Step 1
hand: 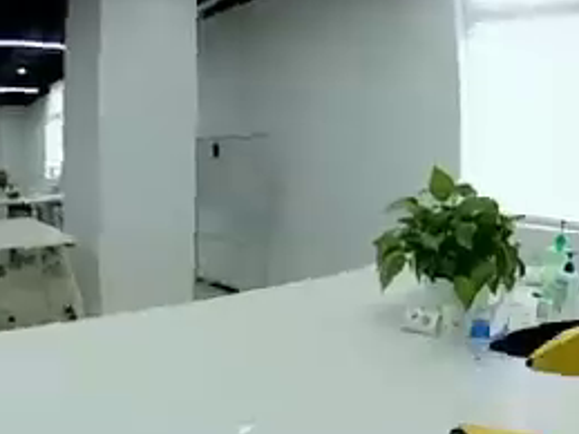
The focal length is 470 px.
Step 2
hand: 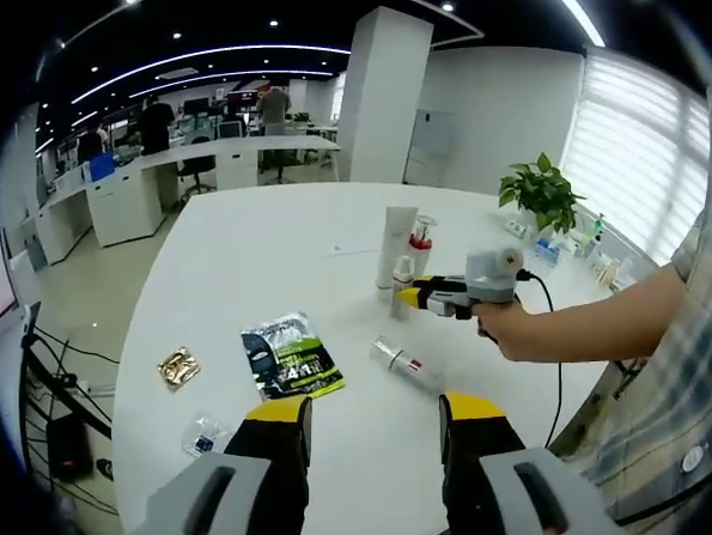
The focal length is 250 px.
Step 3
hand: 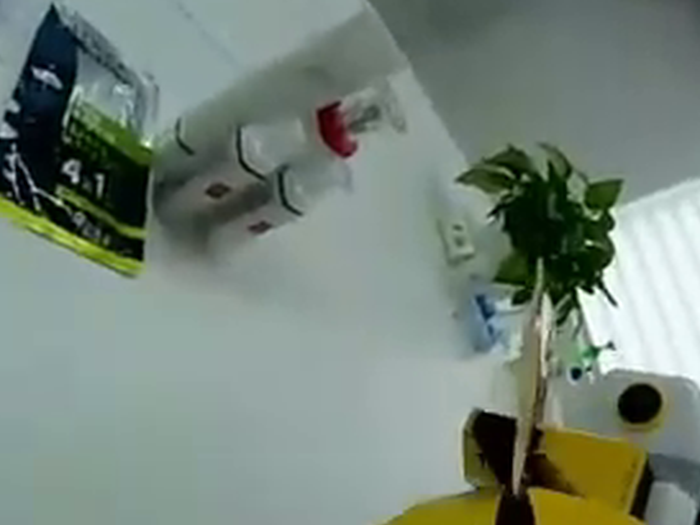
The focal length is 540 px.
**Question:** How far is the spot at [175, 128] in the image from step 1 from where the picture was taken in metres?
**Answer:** Roughly 2.82 m.

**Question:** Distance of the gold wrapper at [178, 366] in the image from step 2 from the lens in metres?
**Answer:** Roughly 0.29 m.

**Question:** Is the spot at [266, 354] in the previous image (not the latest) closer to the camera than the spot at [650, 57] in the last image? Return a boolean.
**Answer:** True

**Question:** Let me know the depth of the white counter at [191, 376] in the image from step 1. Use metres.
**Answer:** Roughly 0.80 m.

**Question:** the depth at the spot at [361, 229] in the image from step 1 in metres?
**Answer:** Roughly 2.91 m.

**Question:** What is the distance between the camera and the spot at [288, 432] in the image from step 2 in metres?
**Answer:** Roughly 0.07 m.

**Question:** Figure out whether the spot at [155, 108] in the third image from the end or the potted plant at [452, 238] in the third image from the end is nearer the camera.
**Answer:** The potted plant at [452, 238] in the third image from the end.

